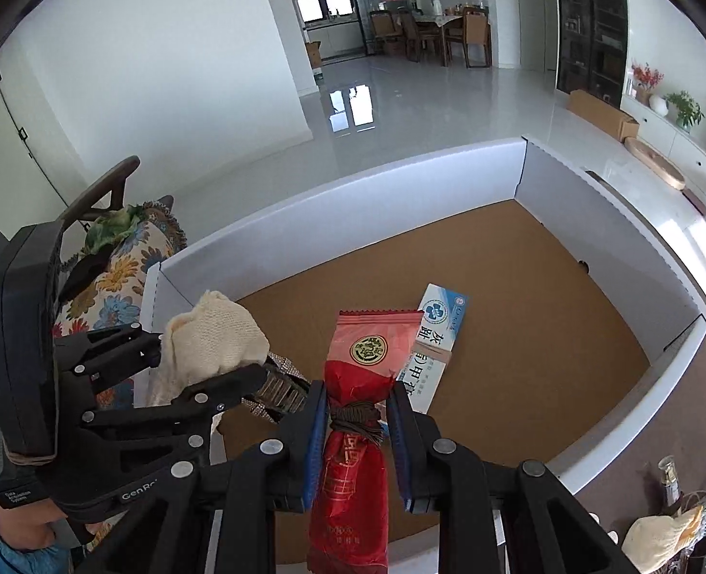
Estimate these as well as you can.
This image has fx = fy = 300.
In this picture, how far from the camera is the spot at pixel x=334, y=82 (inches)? The spot at pixel x=334, y=82 sits about 115.8 inches away.
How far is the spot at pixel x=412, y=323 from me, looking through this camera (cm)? Around 12.2 centimetres.
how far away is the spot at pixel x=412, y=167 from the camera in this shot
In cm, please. Roughly 28.8 centimetres from the viewpoint.
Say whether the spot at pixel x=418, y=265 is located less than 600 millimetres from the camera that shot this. yes
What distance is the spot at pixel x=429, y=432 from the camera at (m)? That's 0.082 metres.
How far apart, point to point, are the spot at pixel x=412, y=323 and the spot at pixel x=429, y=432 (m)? Just about 0.049 metres.
